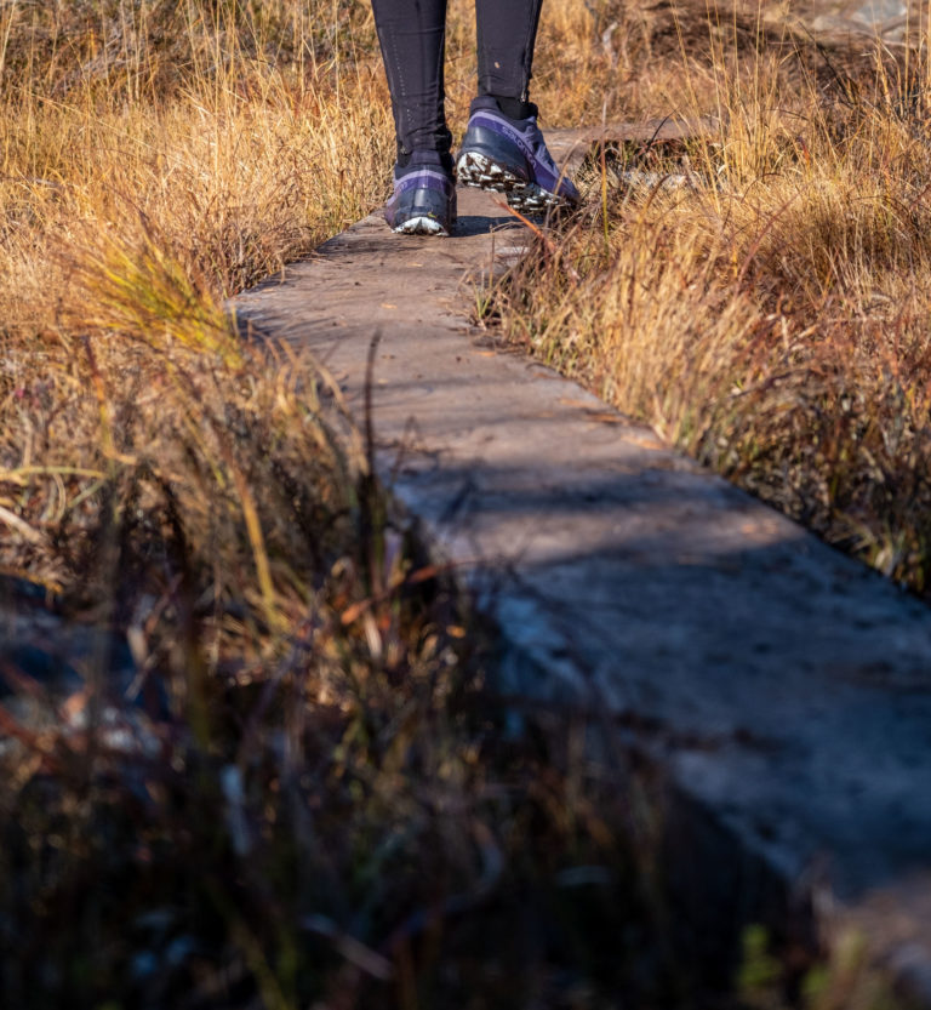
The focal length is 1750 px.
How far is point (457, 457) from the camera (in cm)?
187.9
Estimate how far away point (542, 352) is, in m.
2.208
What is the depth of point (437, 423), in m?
1.954
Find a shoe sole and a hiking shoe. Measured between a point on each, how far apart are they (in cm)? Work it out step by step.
Shoe sole: at (504, 183), depth ≈ 263.6 cm
Hiking shoe: at (510, 160), depth ≈ 260.8 cm
Offset in the image plane ≈ 3.0 cm
Depth offset = 263.6 - 260.8 = 2.8 cm
Total distance = √(offset in the image plane² + depth offset²) = √(3.0² + 2.8²) = 4.1 cm
